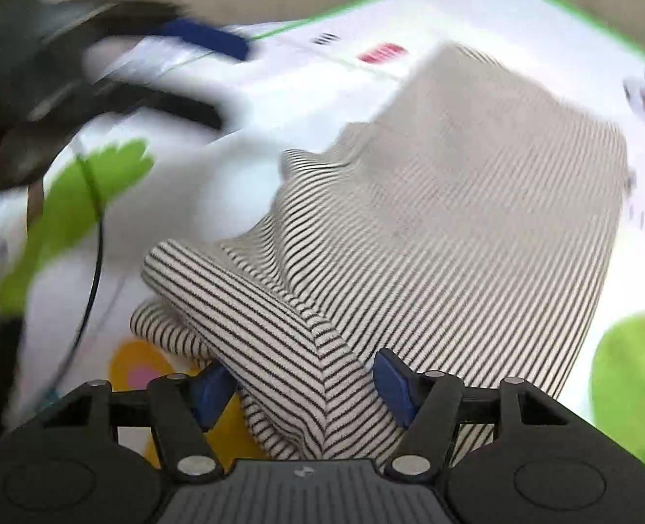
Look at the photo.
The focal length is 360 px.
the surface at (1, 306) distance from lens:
249 millimeters.
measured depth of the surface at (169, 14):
160 millimeters.
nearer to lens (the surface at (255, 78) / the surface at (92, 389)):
The surface at (92, 389).
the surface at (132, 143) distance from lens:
355 millimeters.
